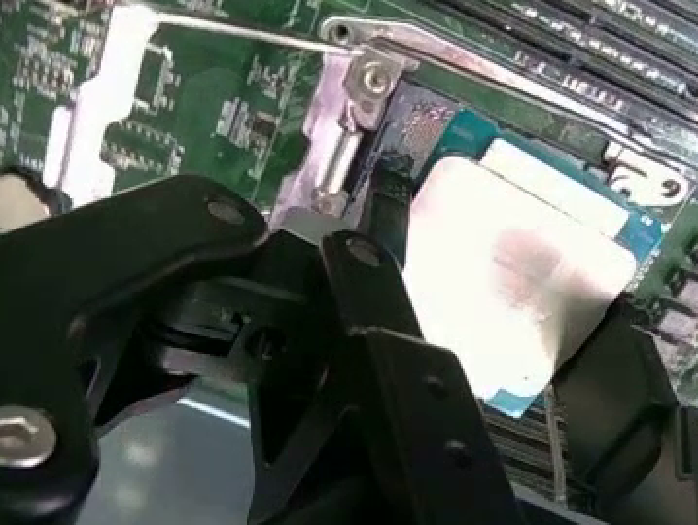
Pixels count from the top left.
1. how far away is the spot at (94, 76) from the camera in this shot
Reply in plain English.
That's 0.155 meters.
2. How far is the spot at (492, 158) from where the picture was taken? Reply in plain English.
0.134 meters or so.
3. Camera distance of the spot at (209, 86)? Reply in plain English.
Depth: 0.206 meters.
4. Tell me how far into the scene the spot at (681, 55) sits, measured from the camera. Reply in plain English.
0.181 meters or so.
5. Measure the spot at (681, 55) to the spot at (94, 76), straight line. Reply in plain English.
approx 0.131 meters
